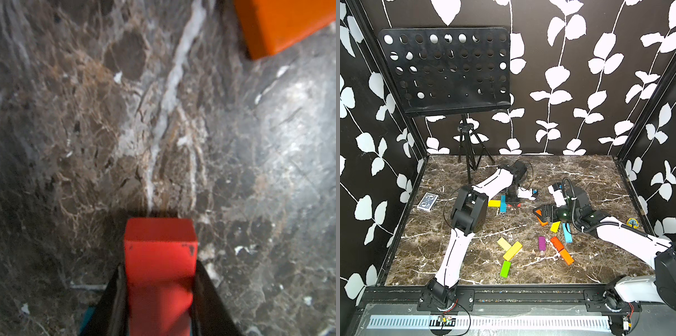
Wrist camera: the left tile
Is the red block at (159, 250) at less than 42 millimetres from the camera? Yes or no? No.
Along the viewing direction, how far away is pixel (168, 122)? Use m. 0.082 metres.
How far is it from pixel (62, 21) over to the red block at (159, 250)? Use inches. 3.6 inches.
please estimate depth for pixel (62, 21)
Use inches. 2.7 inches.
